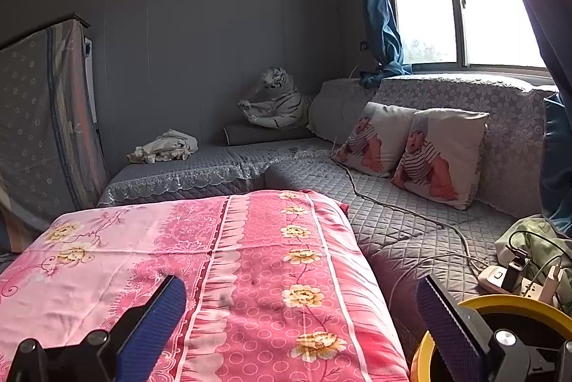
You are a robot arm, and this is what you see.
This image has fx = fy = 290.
the plush tiger @ (278, 106), width
Tell me briefly.
About 465mm.
As seen in the photo, which lies farther from the camera: the plush tiger @ (278, 106) or the yellow bin? Tell me briefly.
The plush tiger is more distant.
Measure the plush tiger @ (278, 106) to the yellow bin @ (500, 310), straight line. Tell me briefly.
The distance is about 2180mm.
